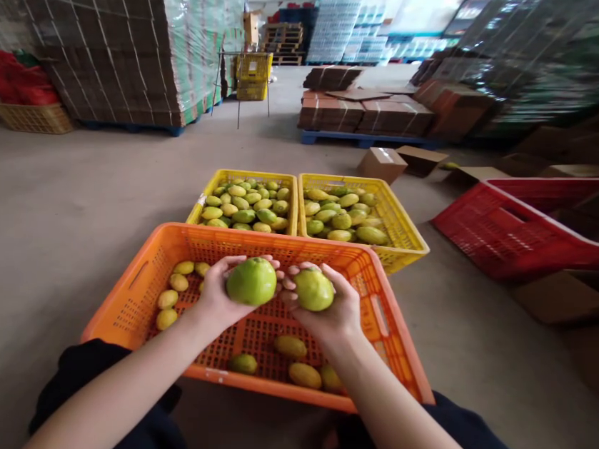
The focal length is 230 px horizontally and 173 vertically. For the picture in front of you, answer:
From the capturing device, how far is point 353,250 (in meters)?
0.707

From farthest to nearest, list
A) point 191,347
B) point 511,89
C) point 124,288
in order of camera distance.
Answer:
point 511,89 > point 124,288 > point 191,347

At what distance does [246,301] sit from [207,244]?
475mm

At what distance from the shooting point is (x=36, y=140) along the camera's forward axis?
132.8 centimetres

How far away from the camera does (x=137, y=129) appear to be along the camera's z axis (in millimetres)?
1613

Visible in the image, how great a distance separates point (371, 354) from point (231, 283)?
17.6cm

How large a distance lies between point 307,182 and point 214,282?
916 millimetres

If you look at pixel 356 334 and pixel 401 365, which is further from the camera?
pixel 401 365

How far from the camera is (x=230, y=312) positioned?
27.0cm

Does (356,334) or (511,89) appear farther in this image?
(511,89)

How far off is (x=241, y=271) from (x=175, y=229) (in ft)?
1.493

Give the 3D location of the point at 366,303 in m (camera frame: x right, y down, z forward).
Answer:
(0.147, 0.257, 0.663)

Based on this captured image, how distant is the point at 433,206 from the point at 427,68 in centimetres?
305.6

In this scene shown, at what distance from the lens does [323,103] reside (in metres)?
1.804

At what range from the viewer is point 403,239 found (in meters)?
0.937

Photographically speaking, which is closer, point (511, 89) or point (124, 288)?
point (124, 288)

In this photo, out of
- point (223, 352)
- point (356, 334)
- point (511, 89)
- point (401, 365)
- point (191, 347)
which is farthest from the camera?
point (511, 89)

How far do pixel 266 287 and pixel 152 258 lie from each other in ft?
1.471

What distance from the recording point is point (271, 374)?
2.116 ft

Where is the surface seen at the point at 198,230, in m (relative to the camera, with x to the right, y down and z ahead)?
(-0.289, 0.025, 0.607)

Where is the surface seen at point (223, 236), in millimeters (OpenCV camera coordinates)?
(-220, 50, 634)

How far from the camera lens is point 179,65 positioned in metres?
1.273

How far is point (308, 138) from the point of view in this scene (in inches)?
77.20
